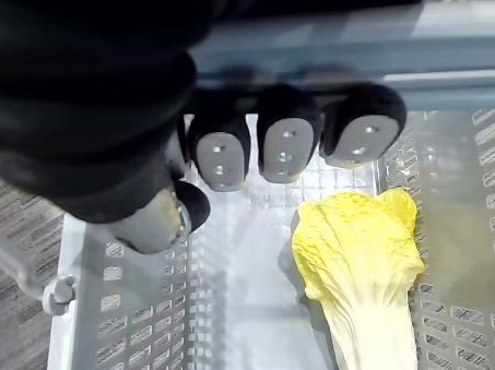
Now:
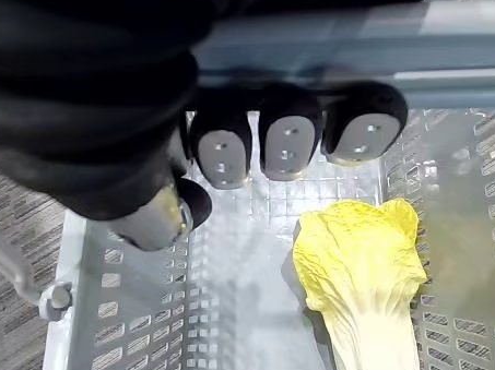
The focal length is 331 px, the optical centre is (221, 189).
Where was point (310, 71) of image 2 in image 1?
on the gripper
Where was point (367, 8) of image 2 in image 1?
on the gripper
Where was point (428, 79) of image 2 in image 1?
on the gripper
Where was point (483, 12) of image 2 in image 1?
on the gripper
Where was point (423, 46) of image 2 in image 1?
on the gripper
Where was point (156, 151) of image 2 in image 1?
on the gripper
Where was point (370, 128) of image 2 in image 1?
on the gripper
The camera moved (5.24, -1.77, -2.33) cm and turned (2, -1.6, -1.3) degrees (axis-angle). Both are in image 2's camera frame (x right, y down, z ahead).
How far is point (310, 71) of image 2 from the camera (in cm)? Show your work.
Same point in image 1: it moves with the camera, so can't triangulate
Depth by eye ≈ 7.7 cm
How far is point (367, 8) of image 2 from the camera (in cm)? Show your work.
Same point in image 1: it moves with the camera, so can't triangulate
Depth by eye ≈ 6.6 cm
